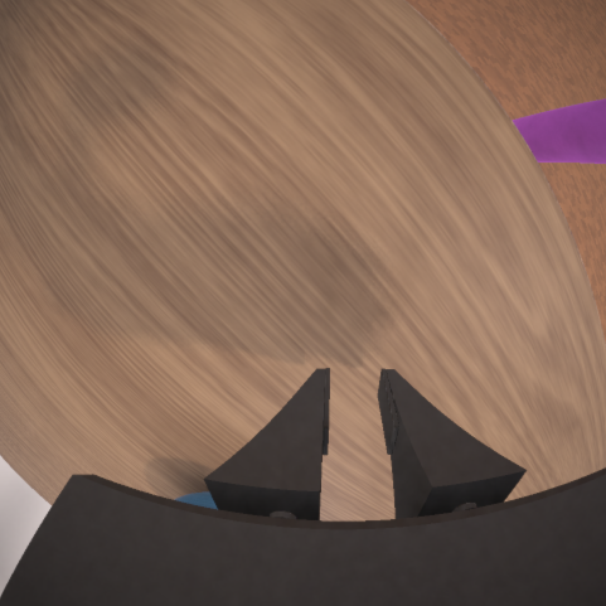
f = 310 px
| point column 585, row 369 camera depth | 10.7 cm |
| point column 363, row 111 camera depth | 8.3 cm |
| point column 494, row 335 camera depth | 10.7 cm |
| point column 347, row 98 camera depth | 8.2 cm |
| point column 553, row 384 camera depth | 11.3 cm |
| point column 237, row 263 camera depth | 10.9 cm |
